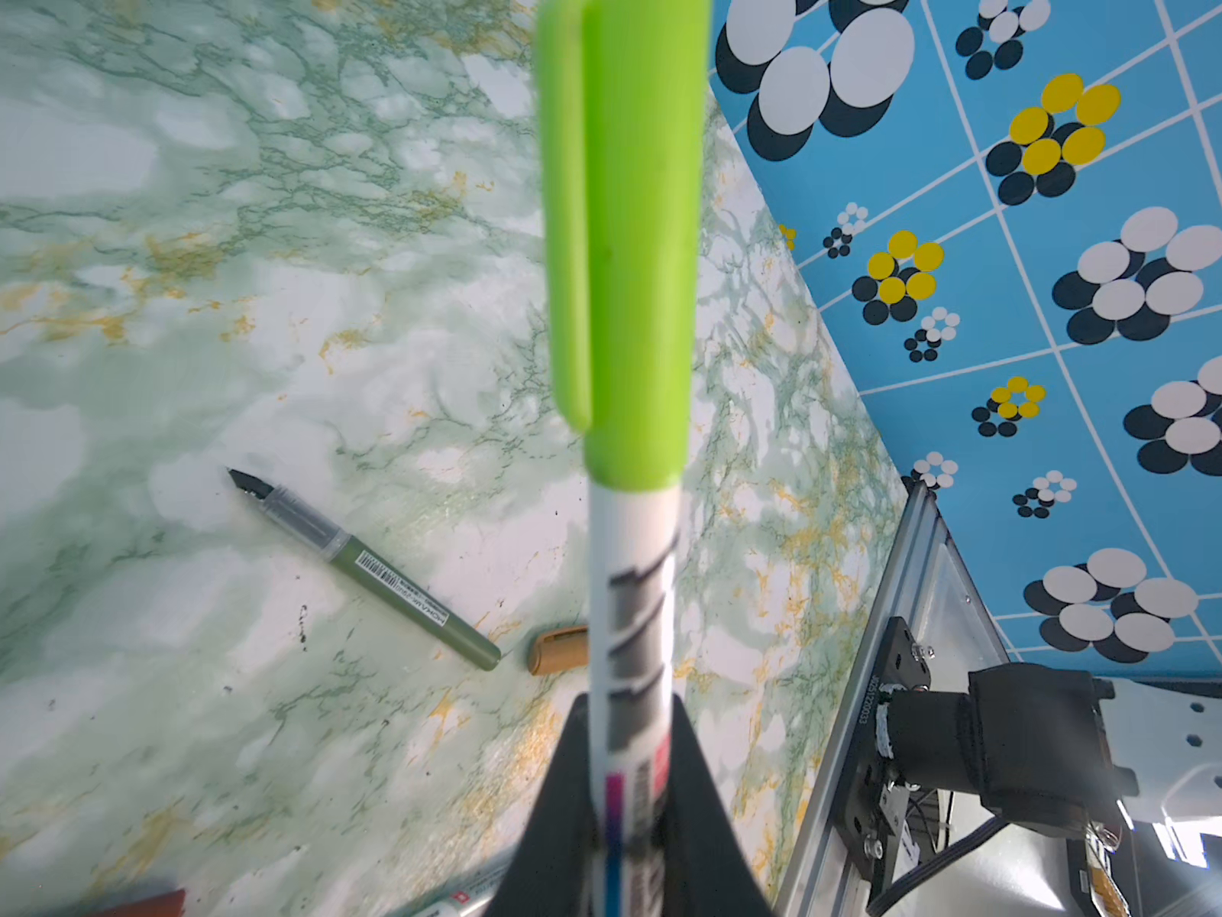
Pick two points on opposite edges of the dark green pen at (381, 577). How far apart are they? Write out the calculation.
Real size ≈ 12.3 cm
Edges: (228, 470), (499, 660)
Size in pixels = √((499 - 228)² + (660 - 470)²) = 331 px
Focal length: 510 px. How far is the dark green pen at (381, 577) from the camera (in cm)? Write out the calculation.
Depth = focal length · real size / size in pixels = 510 · 12.3 / 331 = 19.0 cm
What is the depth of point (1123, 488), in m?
0.530
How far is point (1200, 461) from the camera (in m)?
0.487
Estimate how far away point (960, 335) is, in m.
0.559
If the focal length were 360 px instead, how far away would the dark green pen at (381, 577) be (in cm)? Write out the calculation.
Depth = focal length · real size / size in pixels = 360 · 12.3 / 331 = 13.4 cm
